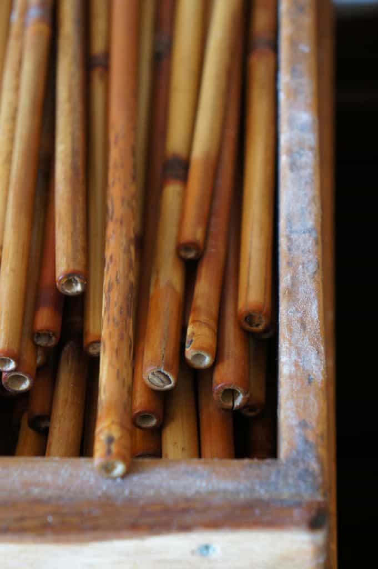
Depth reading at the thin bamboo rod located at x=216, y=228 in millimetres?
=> About 278 mm.
